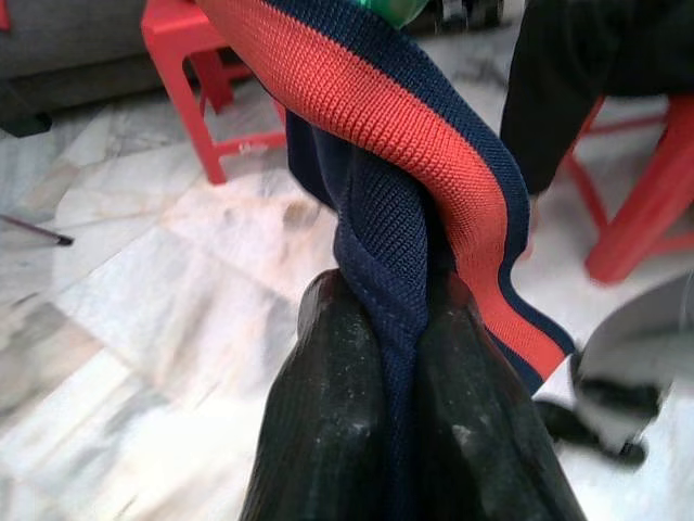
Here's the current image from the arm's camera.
Prompt: Give me the depth of the spot at pixel (271, 347). In centimetres, please. Leave out the unit.
Response: 93.5

Prompt: Tell me if the spot at pixel (400, 474) is nearer to the camera than 3 cm.
Response: no

Prompt: Need the farther of the spot at pixel (242, 233) and the spot at pixel (648, 175) from the camera.
Response: spot at pixel (242, 233)

Prompt: How far away from the viewer does the spot at pixel (599, 54) sit? In centimetres, please. Leave out the unit.
Response: 59.1

Prompt: camera distance: the spot at pixel (247, 177) less than the spot at pixel (270, 38)?
Response: no

